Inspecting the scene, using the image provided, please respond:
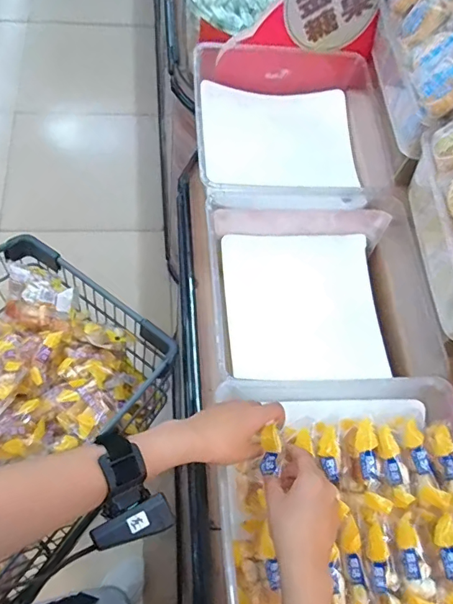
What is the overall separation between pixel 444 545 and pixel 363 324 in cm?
81.5

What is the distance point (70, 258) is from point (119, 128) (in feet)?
2.091

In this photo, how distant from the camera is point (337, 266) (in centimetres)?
126.4

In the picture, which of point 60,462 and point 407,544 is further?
point 407,544

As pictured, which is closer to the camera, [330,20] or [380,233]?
[380,233]

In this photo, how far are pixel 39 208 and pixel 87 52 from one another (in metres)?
0.663

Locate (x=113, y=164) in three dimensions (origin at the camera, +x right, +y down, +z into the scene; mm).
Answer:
(-472, -559, 2013)

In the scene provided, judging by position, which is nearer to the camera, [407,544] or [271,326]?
[407,544]

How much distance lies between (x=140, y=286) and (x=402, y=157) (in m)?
1.126

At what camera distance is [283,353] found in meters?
1.337

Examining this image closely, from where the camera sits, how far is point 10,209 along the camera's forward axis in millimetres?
1829

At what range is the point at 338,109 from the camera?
92.9 centimetres

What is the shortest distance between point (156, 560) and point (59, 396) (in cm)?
70.7

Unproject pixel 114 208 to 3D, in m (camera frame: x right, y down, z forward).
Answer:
(-0.462, -0.374, 1.969)

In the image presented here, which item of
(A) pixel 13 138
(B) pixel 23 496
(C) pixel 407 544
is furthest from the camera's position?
(A) pixel 13 138

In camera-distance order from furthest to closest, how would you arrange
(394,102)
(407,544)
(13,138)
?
(13,138) → (394,102) → (407,544)

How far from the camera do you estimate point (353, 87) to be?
931 millimetres

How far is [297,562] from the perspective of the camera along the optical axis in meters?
0.378

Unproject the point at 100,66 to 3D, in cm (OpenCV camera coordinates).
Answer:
(-52.1, -94.9, 203.8)

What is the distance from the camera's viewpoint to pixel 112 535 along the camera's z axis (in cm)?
36.8

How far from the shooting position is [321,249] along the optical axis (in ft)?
4.128

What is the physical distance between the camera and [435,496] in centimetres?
51.8

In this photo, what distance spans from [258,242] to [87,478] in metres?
0.968
